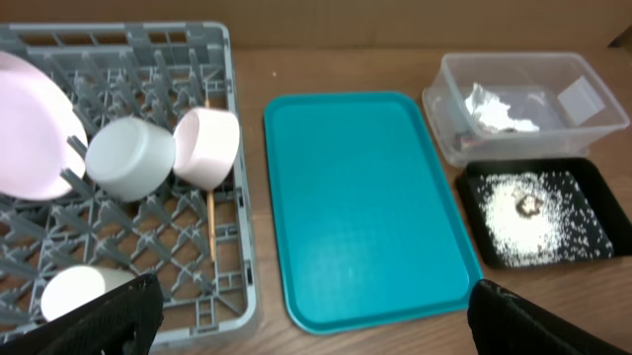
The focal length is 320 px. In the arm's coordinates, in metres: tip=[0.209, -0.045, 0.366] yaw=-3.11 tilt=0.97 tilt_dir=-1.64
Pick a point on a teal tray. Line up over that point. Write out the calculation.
Teal tray: pixel (380, 266)
Where the gripper would land: (271, 339)
Offset right in the picture ≈ 0.155 m
Offset up in the picture ≈ 0.101 m
Picture right, in the arm's axes = (cos(yaw), sin(yaw)) = (cos(-3.11), sin(-3.11)) = (-1.000, -0.032)
Picture up, in the arm's axes = (-sin(yaw), cos(yaw)) = (0.032, -1.000)
Move = offset right × picture right + offset up × picture up = 0.155 × (-1.000, -0.032) + 0.101 × (0.032, -1.000) = (-0.152, -0.106) m
Target = tip + move = (0.209, -0.045) + (-0.152, -0.106) = (0.057, -0.151) m
Distance to move = √((-0.152)² + (-0.106)²) = 0.185 m
Lined up before the move (within 0.02 m)? 0.185 ≥ 0.02, so no
